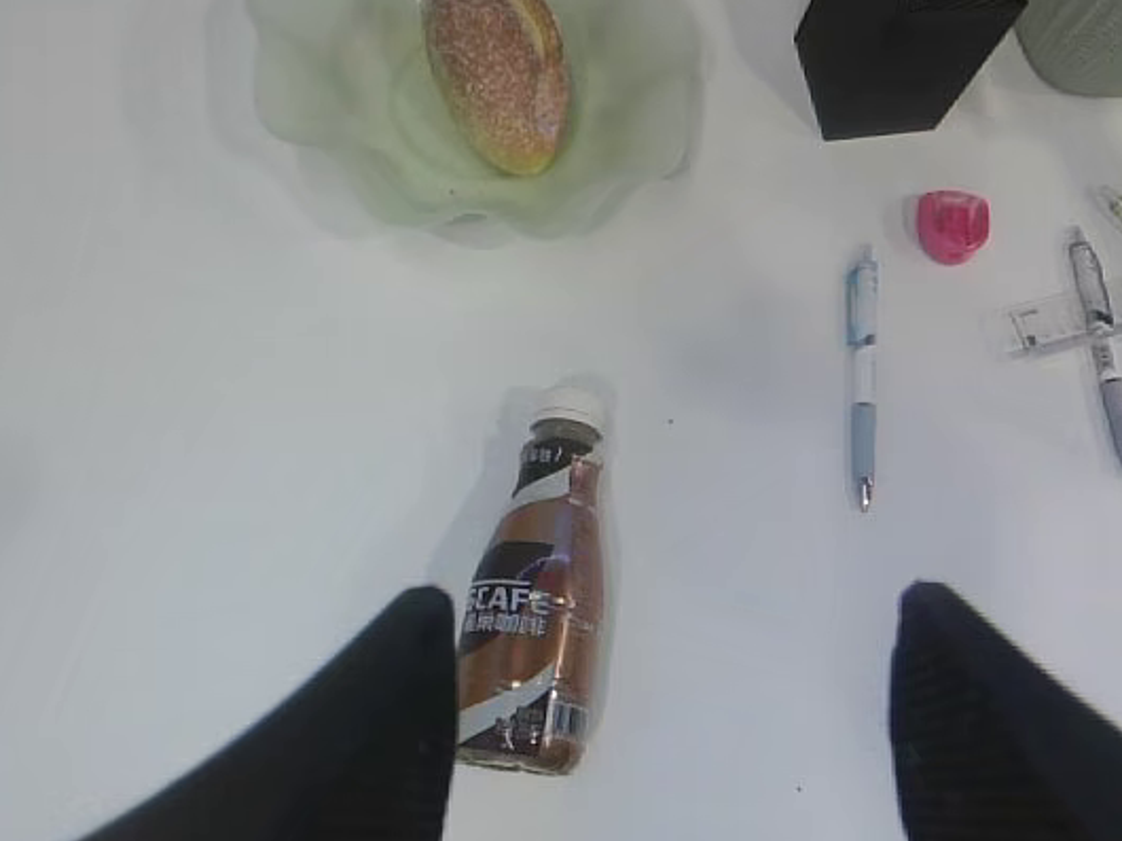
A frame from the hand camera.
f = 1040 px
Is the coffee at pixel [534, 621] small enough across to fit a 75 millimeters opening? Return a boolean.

true

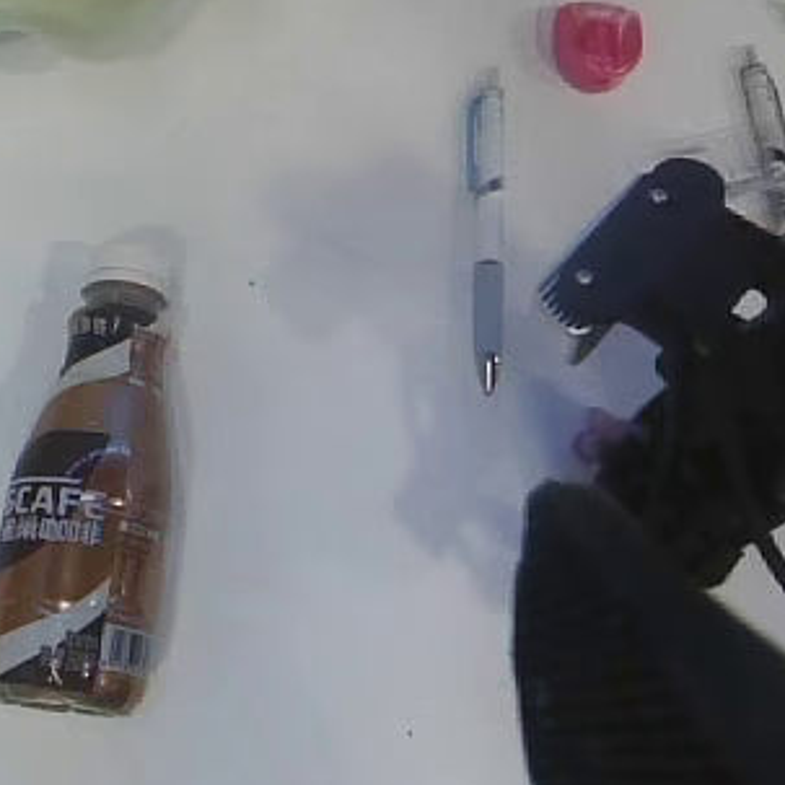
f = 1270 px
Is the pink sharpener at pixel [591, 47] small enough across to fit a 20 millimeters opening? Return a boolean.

false

